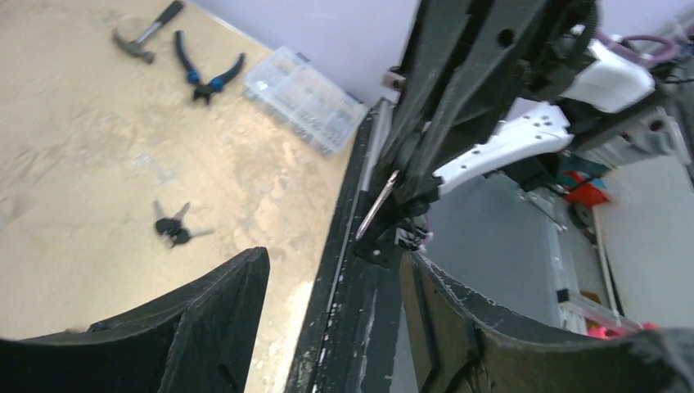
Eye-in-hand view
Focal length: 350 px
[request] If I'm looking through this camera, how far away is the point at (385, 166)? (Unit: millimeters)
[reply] The camera is 154 millimeters from the point at (385, 166).
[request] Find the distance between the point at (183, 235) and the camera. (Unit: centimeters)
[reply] Its depth is about 44.8 centimeters.
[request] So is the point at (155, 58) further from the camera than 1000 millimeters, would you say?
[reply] no
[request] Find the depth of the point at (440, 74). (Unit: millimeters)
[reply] Close to 159 millimeters.
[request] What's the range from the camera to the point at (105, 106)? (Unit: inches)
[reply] Close to 18.9 inches.
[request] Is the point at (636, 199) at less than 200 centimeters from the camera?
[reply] no
